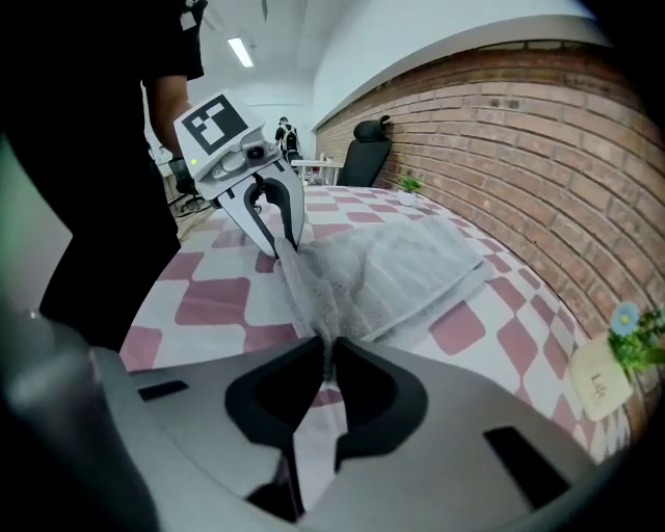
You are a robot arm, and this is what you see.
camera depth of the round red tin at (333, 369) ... round red tin not found
direct distance the surface at (366, 324)–the surface at (350, 346) ... 56 millimeters
pixel of the towel ... (400, 265)
